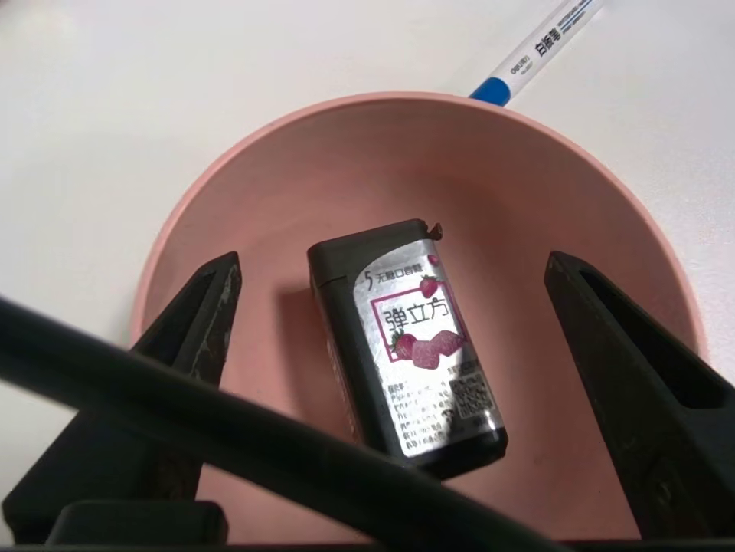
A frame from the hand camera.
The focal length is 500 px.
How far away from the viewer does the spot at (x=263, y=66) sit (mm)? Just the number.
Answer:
258
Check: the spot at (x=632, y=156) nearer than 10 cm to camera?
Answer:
Nope
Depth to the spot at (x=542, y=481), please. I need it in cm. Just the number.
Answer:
16.6
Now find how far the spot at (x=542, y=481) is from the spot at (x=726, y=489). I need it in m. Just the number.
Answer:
0.110
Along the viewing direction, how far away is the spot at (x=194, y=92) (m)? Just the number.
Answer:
0.250
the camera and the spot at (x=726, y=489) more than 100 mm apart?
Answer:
Nope
